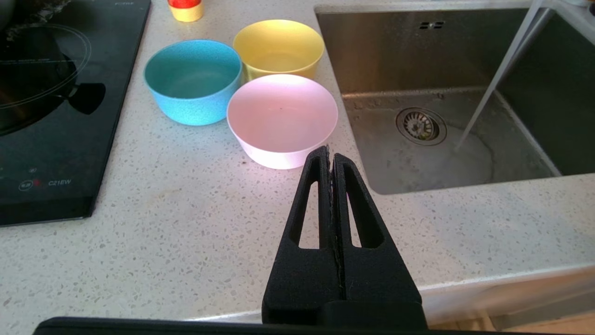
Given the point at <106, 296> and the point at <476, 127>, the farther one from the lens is the point at <476, 127>.
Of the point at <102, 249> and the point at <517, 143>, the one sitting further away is the point at <517, 143>.
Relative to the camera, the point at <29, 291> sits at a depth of 26.3 centimeters.
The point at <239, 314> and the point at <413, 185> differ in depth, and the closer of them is the point at <239, 314>.
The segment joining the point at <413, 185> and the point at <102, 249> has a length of 54.2 centimeters.
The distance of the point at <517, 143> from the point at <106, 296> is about 81.9 centimeters.
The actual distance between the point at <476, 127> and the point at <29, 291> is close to 83.4 centimeters.
